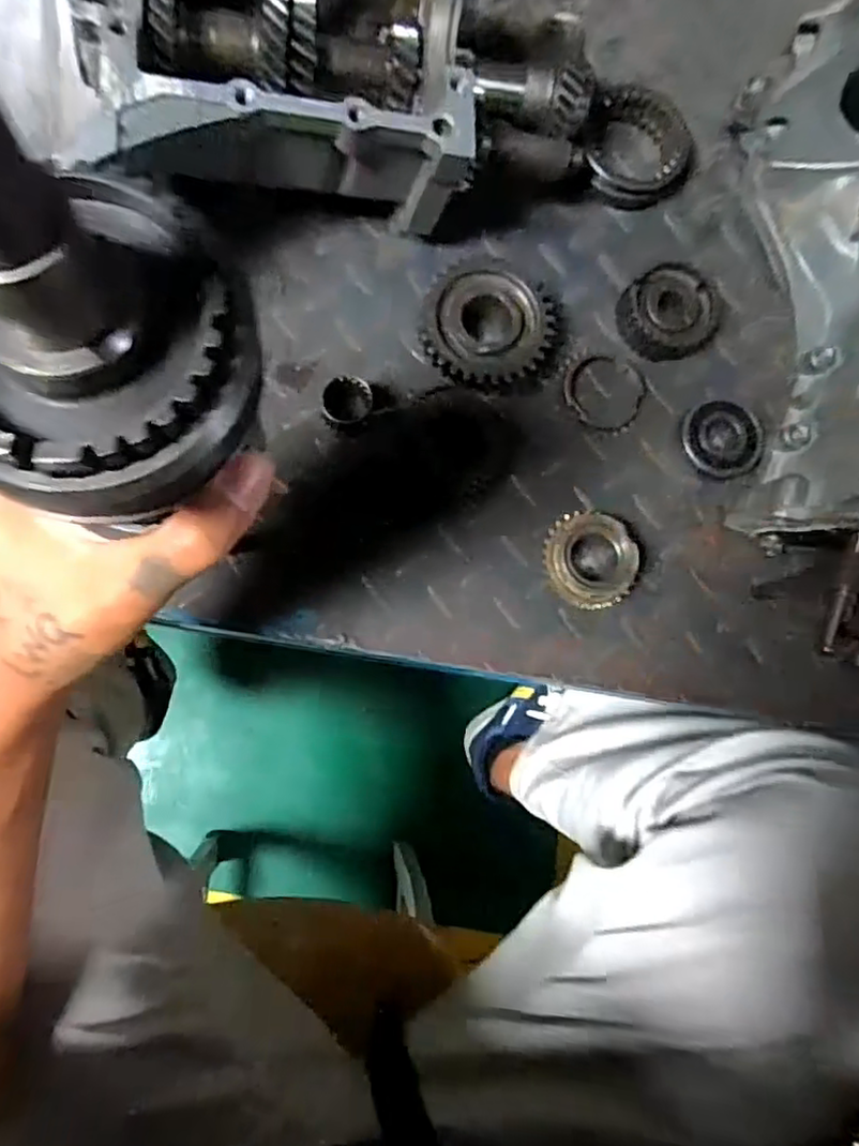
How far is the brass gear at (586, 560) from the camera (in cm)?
40.3
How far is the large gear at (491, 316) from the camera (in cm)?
41.3
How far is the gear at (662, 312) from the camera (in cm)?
43.2
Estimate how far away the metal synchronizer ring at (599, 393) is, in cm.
42.9
